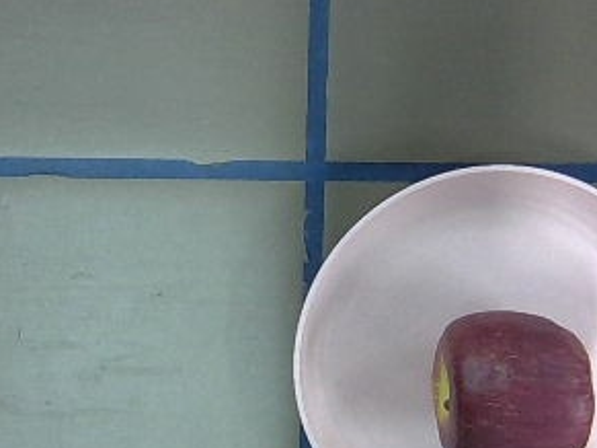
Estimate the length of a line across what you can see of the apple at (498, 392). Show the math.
Real span ≈ 7.2 cm
Edge pixels: (433, 392), (591, 392)
Span in the image = 591 − 433 = 158 px
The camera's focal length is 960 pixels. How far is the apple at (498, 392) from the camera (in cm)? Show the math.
Distance from the camera = focal length × real span / span in the image = 960 × 7.2 / 158 = 43.7 cm
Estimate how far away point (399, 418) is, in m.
0.500
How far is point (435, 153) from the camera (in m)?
0.479
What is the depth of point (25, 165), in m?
0.477
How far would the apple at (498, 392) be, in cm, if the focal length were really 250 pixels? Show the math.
Distance from the camera = focal length × real span / span in the image = 250 × 7.2 / 158 = 11.4 cm
